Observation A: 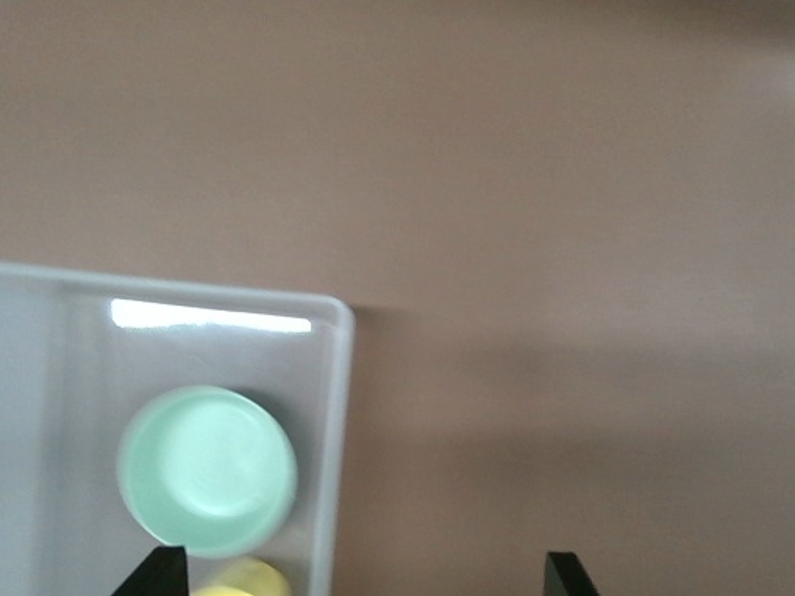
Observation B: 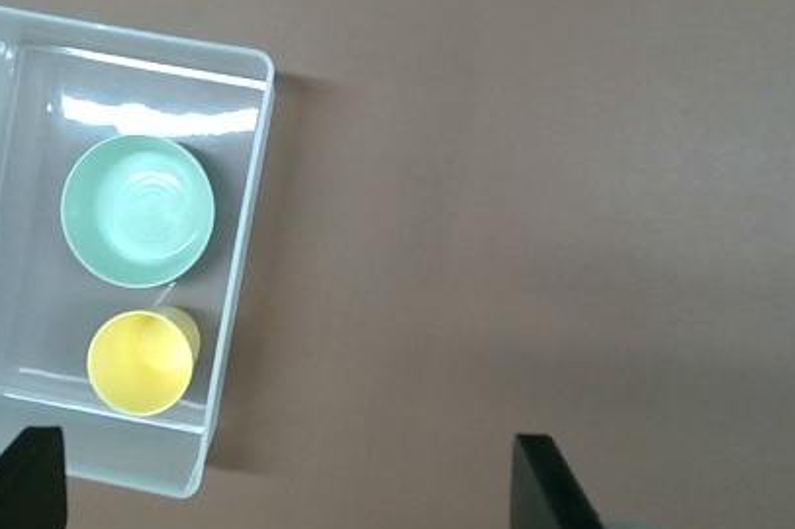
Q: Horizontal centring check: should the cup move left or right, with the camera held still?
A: right
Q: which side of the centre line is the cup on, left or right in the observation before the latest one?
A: left
